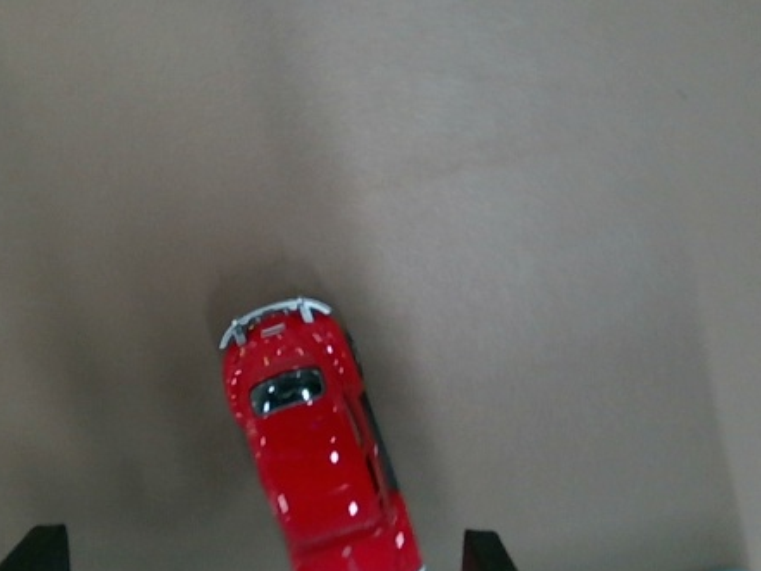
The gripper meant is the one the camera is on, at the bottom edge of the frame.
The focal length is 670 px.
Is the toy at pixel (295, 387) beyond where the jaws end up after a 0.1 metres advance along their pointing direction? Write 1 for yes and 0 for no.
0
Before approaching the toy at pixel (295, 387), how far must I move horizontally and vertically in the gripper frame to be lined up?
right 0.005 metres / up 0.029 metres
